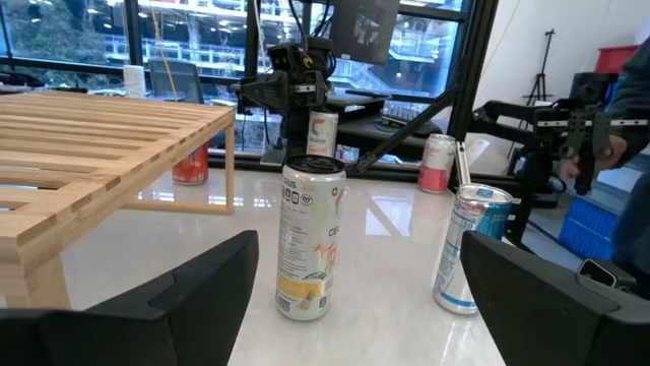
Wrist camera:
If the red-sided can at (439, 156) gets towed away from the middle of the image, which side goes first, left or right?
right
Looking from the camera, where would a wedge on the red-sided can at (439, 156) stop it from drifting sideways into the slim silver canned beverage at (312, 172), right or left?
left
